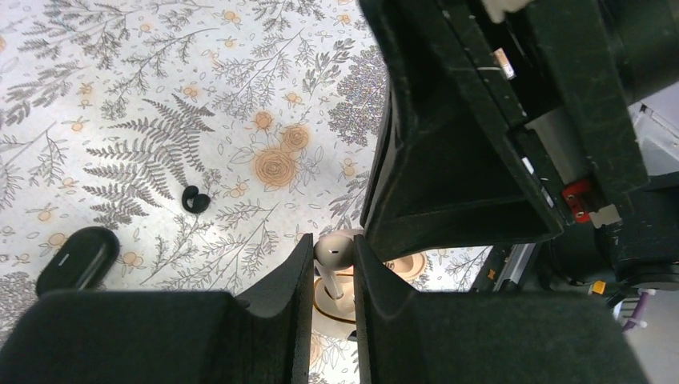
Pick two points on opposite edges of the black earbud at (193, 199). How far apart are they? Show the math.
Real size ~ 2.6 cm
Edges: (183, 193), (206, 208)
Size in the image = sqrt((206 - 183)**2 + (208 - 193)**2) = 27 px
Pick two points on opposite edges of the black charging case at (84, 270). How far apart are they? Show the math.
Real size ~ 3.9 cm
Edges: (59, 251), (99, 282)
Size in the image = sqrt((99 - 59)**2 + (282 - 251)**2) = 51 px
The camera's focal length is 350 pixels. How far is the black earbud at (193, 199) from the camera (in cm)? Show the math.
Depth = focal length * real size / size in the image = 350 * 2.6 / 27 = 33.7 cm
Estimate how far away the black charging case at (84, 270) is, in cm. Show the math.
Depth = focal length * real size / size in the image = 350 * 3.9 / 51 = 26.8 cm
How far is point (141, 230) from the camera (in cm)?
30.5
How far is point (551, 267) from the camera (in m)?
0.37
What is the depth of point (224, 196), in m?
0.33
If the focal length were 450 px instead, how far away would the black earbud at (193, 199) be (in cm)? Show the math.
Depth = focal length * real size / size in the image = 450 * 2.6 / 27 = 43.3 cm
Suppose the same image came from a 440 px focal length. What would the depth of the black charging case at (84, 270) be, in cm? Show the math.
Depth = focal length * real size / size in the image = 440 * 3.9 / 51 = 33.6 cm
